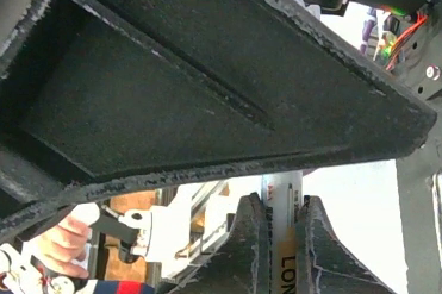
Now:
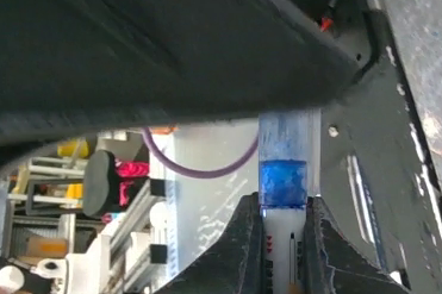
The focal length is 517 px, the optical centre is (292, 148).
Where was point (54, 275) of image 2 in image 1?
[139, 225]
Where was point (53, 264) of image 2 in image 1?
[138, 215]
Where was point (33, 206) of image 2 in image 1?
hidden
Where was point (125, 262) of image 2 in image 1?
[204, 222]
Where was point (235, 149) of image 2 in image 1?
hidden
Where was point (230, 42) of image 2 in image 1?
moved
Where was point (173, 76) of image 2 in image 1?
moved
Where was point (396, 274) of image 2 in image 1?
out of view
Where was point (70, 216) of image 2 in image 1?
hidden
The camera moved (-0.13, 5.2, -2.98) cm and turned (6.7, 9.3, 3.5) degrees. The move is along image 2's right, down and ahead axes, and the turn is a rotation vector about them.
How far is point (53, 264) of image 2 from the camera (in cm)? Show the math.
Match in image 1: (138, 215)
Lens distortion: small
Corrected for the turn = (138, 215) rotated by (-6.7, -9.3, -3.5) degrees = (43, 297)
Parallax in y = 297 − 264 = 33 px
Pixels from centre = 297 − 148 = 149 px
Depth = (focal length × move down − pixels from centre × move ahead) ÷ parallax = (517 × 5.2 − 149 × (-2.98)) ÷ 33 = (2688.4 − (-444.02)) ÷ 33 = 3132.42 ÷ 33 = 94.9 cm
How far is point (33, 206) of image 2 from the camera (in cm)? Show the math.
Match in image 1: hidden, so can't triangulate
Estimated depth ≈ 352.4 cm
